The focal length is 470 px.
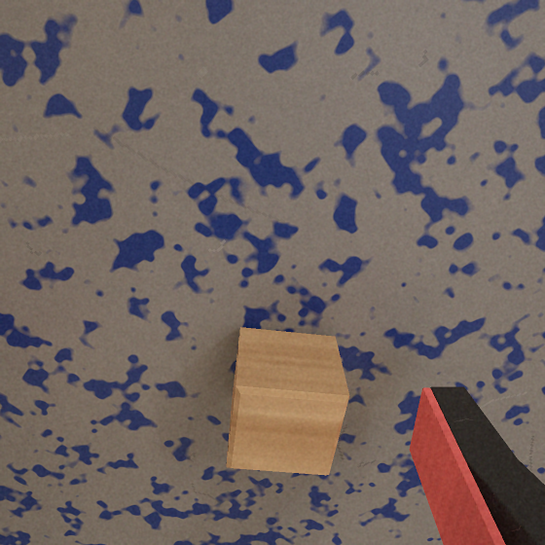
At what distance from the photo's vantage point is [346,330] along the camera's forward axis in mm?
104

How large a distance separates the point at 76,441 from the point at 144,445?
17 millimetres

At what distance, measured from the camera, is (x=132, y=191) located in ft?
0.291

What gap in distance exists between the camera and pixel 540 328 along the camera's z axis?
105 mm

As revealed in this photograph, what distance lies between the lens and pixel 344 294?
10.0 cm

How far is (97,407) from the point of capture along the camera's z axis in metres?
0.113

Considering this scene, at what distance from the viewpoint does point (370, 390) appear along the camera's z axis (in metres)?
0.112

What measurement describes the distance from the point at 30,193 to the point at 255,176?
0.140 feet

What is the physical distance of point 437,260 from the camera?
0.317ft

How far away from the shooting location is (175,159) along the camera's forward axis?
0.283 feet

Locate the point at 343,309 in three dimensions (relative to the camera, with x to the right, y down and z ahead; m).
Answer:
(0.015, 0.008, 0.102)

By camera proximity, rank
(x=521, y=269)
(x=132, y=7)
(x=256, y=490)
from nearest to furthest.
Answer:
(x=132, y=7) → (x=521, y=269) → (x=256, y=490)

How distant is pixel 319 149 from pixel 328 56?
0.015m

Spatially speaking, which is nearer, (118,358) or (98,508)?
(118,358)

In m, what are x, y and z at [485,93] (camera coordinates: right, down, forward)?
(0.037, -0.031, 0.082)

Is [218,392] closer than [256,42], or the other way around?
[256,42]

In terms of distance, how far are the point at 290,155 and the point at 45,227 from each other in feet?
0.163
